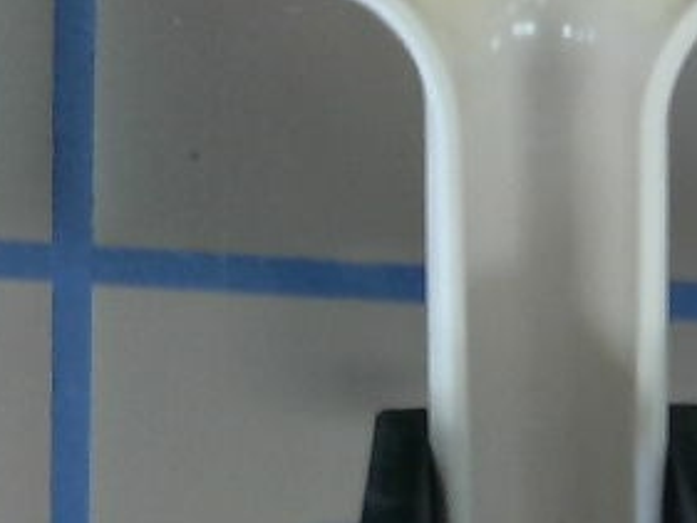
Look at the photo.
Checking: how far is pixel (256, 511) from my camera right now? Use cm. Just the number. 30.1
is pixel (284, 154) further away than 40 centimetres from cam No.
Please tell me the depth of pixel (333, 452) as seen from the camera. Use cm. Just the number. 29.5
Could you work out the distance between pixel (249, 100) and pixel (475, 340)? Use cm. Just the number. 15.3
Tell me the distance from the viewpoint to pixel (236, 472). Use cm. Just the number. 29.9
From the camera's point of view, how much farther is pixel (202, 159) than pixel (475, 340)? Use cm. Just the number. 14.4
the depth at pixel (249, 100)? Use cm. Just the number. 28.0
